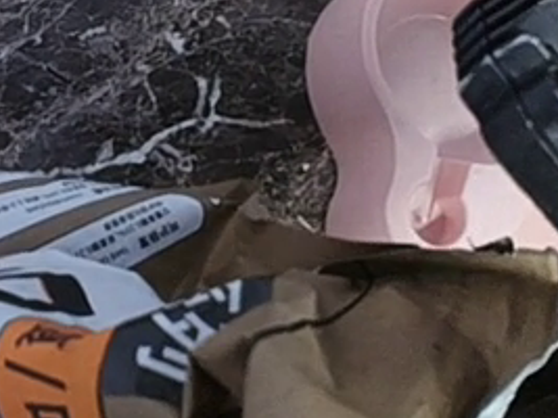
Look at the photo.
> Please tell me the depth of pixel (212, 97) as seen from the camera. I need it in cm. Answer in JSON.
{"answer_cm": 38.9}
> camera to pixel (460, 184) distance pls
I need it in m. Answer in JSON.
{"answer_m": 0.365}
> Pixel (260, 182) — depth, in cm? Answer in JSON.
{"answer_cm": 38.8}
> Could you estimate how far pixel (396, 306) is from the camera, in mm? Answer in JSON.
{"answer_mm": 95}
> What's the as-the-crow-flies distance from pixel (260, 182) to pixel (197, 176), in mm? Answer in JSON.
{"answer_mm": 34}
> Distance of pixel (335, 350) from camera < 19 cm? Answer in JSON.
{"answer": true}
